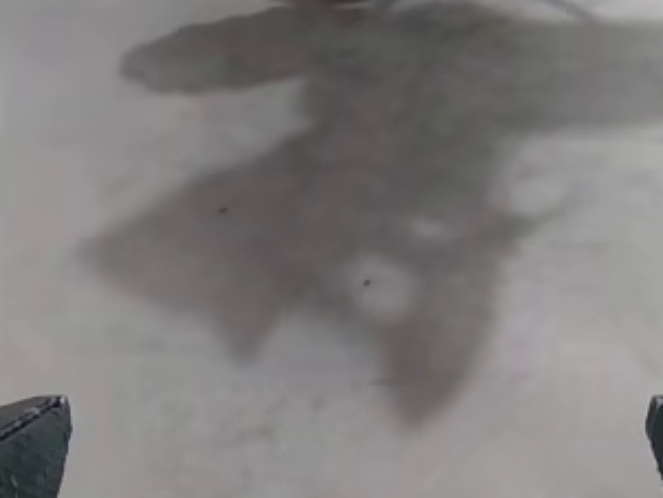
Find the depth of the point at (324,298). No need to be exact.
0.26 meters.
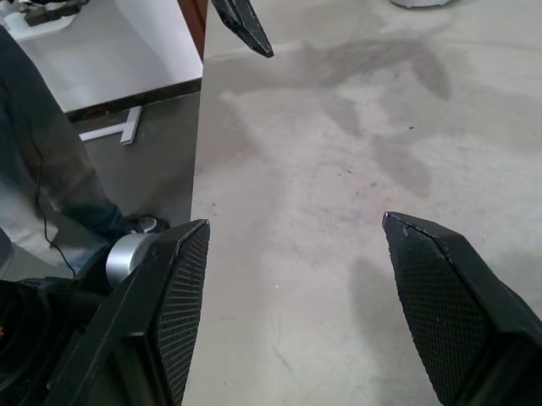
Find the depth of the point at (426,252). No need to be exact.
0.08 meters.
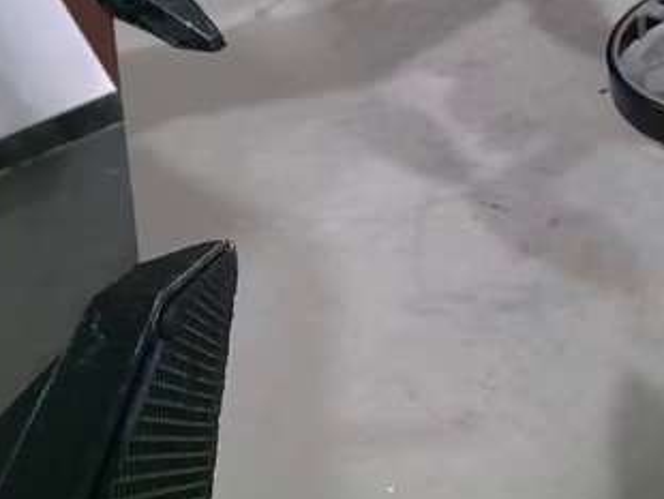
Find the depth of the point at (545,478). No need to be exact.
0.21 meters.
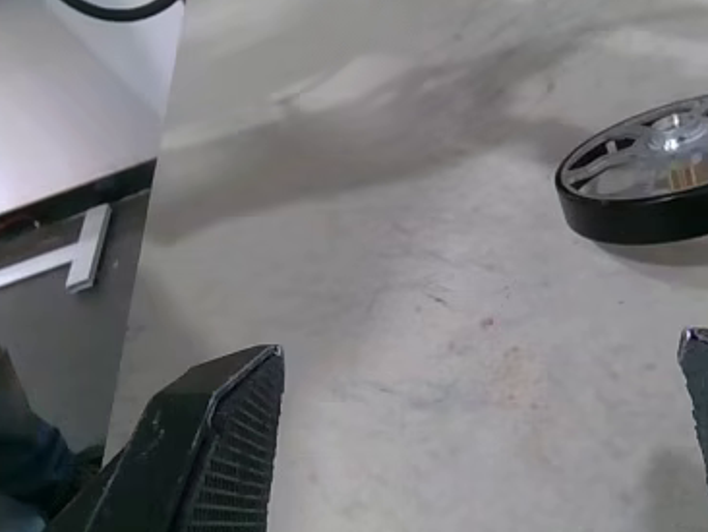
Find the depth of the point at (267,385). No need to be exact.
0.10 meters.
